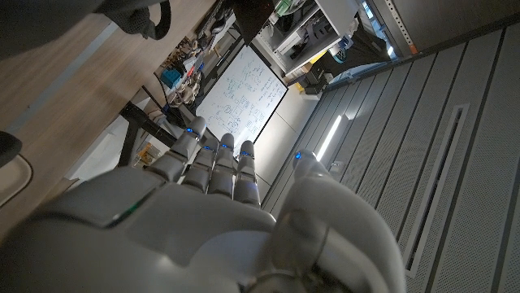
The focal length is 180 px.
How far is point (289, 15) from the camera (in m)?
2.089
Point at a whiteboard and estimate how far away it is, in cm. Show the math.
Location: (228, 117)
Opposite edges: (217, 82), (267, 120)
Size in pixels = √((267 - 217)² + (120 - 82)²) = 63 px
Actual size ≈ 77.7 cm
Depth = focal length × actual size / size in pixels = 180 × 77.7 / 63 = 222.0 cm
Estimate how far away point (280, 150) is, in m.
2.863
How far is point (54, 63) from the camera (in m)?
0.220
